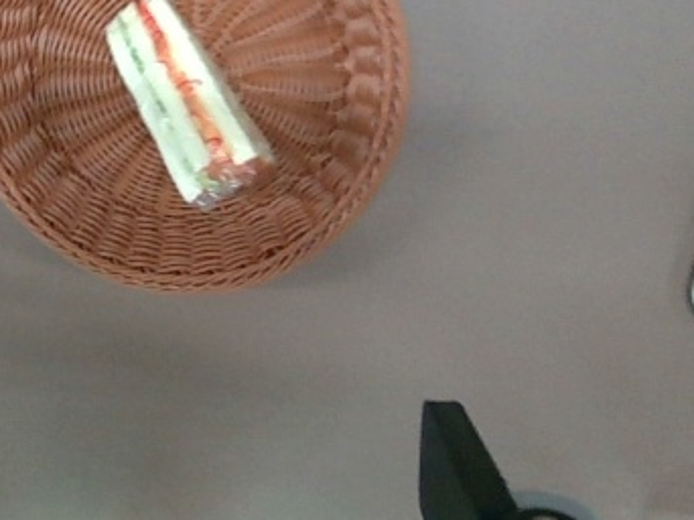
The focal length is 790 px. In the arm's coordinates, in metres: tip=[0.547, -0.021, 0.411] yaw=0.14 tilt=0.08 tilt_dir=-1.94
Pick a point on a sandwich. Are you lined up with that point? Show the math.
Sandwich: pixel (187, 96)
Where the gripper would land: (252, 120)
Gap right in the image ≈ -0.039 m
Gap up in the image ≈ 0.017 m
Image right, in the arm's axes = (cos(yaw), sin(yaw)) = (cos(0.14), sin(0.14)) = (0.990, 0.140)
Image up, in the arm's axes = (-sin(yaw), cos(yaw)) = (-0.140, 0.990)
Move = gap right × image right + gap up × image up = -0.039 × (0.990, 0.140) + 0.017 × (-0.140, 0.990) = (-0.041, 0.011) m
Goal = tip + move = (0.547, -0.021) + (-0.041, 0.011) = (0.506, -0.010) m
Length of the move = √((-0.041)² + 0.011²) = 0.042 m
Lined up (within 0.02 m)? 0.042 ≥ 0.02, so no
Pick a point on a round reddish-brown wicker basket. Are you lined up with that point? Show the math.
Round reddish-brown wicker basket: pixel (25, 169)
Where the gripper would land: (252, 120)
Gap right in the image ≈ -0.161 m
Gap up in the image ≈ -0.044 m
Image right, in the arm's axes = (cos(yaw), sin(yaw)) = (cos(0.14), sin(0.14)) = (0.990, 0.140)
Image up, in the arm's axes = (-sin(yaw), cos(yaw)) = (-0.140, 0.990)
Move = gap right × image right + gap up × image up = -0.161 × (0.990, 0.140) + (-0.044) × (-0.140, 0.990) = (-0.153, -0.066) m
Goal = tip + move = (0.547, -0.021) + (-0.153, -0.066) = (0.394, -0.087) m
Length of the move = √((-0.153)² + (-0.066)²) = 0.167 m
Lined up (within 0.02 m)? 0.167 ≥ 0.02, so no
